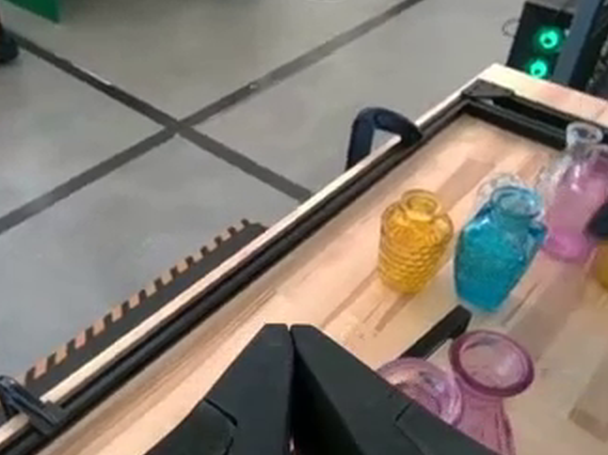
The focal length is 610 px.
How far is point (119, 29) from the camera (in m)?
3.25
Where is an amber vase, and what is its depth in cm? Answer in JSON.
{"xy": [416, 224], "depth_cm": 60.2}
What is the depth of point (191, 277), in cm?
186.2
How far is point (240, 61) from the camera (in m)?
2.98
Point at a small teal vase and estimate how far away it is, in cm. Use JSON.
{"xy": [501, 239], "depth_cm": 56.9}
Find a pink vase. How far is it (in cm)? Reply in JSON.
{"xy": [588, 181], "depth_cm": 64.4}
